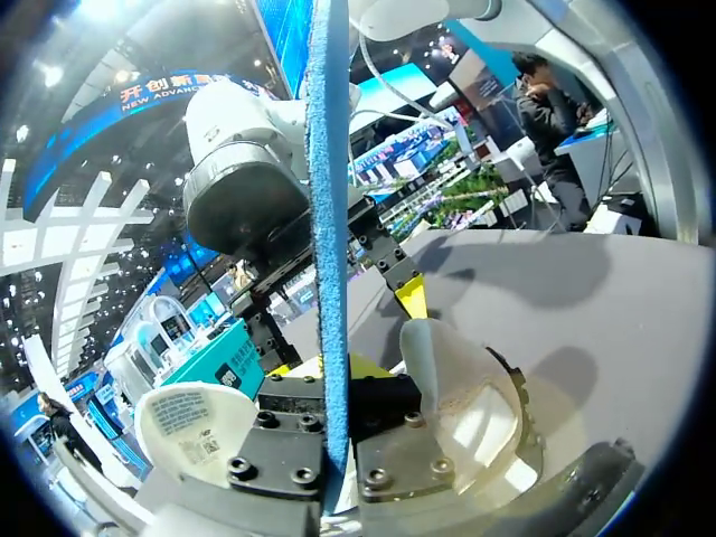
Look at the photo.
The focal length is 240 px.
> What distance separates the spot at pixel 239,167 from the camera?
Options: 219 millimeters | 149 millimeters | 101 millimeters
101 millimeters
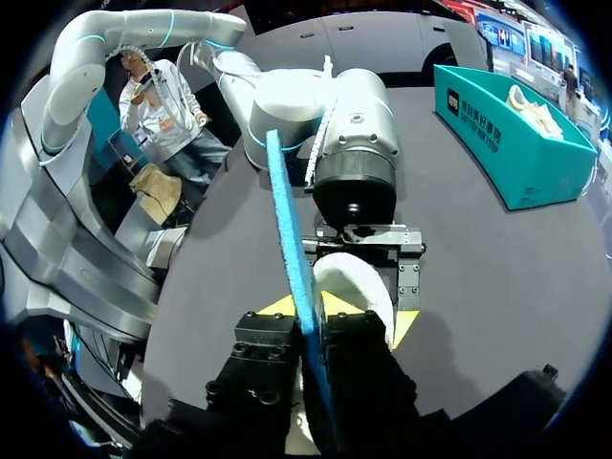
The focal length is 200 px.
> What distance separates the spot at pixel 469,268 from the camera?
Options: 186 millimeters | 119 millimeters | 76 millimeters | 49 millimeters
186 millimeters
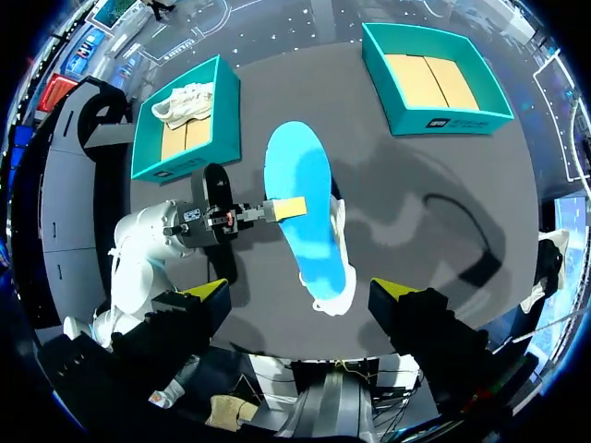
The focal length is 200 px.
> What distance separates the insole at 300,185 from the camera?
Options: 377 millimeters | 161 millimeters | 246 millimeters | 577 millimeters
246 millimeters
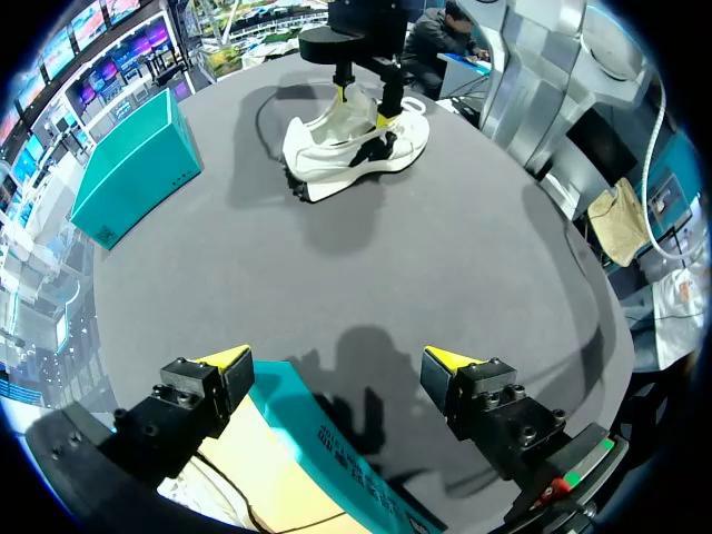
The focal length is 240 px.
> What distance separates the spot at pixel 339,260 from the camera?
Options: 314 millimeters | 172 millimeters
314 millimeters
